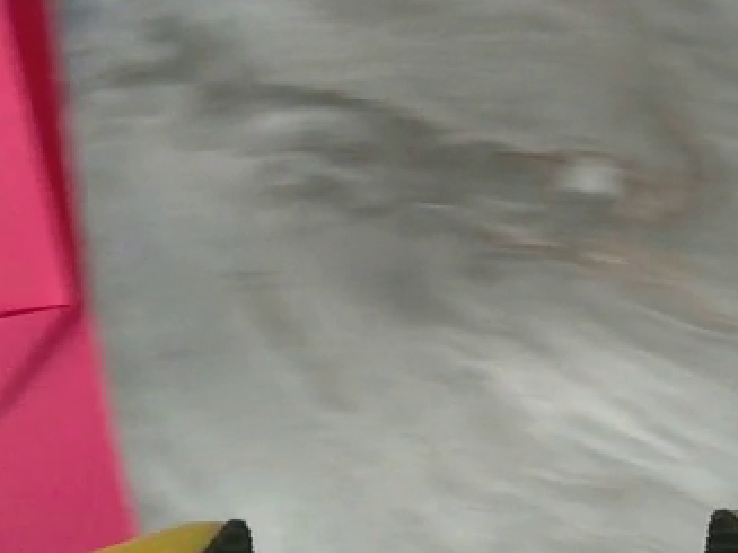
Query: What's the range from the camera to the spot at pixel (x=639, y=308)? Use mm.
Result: 337 millimeters
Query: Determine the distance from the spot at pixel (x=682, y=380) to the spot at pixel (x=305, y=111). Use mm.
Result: 280 millimeters
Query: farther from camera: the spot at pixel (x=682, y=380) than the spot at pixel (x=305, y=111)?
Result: no
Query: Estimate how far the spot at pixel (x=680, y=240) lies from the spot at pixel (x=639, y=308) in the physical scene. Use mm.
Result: 31 millimeters
